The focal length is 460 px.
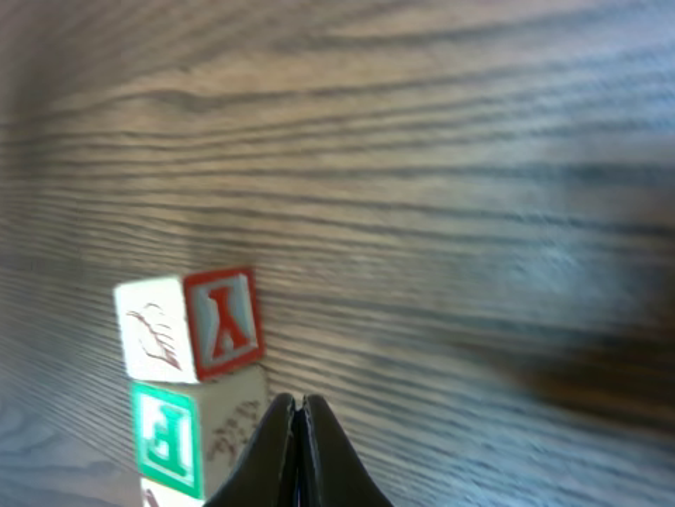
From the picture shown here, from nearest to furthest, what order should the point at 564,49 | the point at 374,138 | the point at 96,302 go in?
the point at 564,49 < the point at 374,138 < the point at 96,302

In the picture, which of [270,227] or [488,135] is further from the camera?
[270,227]

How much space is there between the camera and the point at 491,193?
10.6 cm

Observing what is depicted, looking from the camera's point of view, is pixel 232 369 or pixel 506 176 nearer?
pixel 506 176

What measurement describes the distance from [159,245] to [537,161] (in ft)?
0.421

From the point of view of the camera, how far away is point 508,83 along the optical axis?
102mm

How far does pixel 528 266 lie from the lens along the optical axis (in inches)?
4.07

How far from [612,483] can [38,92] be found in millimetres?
256

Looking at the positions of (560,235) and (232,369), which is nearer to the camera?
(560,235)

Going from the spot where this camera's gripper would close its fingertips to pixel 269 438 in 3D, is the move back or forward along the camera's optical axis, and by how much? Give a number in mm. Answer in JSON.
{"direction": "back", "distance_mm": 23}

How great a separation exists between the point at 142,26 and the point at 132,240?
0.080 metres

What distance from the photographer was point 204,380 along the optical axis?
124 mm

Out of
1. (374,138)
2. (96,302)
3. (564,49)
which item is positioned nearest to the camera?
(564,49)

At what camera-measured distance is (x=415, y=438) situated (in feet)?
0.395

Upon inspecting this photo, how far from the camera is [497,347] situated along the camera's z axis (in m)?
0.108

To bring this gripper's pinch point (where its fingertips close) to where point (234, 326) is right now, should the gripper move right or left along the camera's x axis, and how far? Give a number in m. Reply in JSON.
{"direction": "left", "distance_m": 0.022}

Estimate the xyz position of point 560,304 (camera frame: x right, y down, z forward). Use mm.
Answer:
(47, 11, 101)

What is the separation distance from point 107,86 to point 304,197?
0.106 meters

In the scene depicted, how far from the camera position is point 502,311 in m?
0.107

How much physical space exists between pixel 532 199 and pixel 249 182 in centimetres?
8.0

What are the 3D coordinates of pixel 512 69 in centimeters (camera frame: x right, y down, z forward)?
(3.7, -4.0, 10.1)

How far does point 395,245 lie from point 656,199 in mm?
54

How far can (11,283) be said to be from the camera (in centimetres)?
23.3

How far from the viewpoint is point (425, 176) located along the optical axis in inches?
4.45

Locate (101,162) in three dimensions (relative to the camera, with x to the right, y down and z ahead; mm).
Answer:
(-98, -38, 181)

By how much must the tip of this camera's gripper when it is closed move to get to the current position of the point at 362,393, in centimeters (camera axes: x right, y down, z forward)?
(1.5, 0.4, 3.3)

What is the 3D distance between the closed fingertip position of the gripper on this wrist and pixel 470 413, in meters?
0.045
